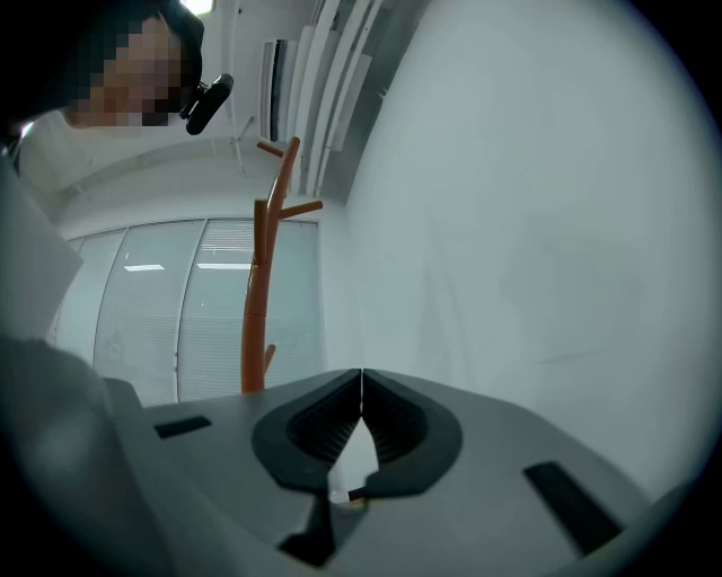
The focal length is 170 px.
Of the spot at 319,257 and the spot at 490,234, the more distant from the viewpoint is the spot at 319,257.
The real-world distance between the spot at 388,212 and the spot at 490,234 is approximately 520 millimetres.
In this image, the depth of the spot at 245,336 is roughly 169 millimetres.
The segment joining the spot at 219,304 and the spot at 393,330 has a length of 998 millimetres.
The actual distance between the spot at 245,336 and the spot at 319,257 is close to 1046 millimetres.
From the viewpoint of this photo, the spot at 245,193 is 1184 millimetres away.
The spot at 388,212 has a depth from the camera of 768 millimetres.
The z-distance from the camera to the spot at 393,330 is 710 millimetres.
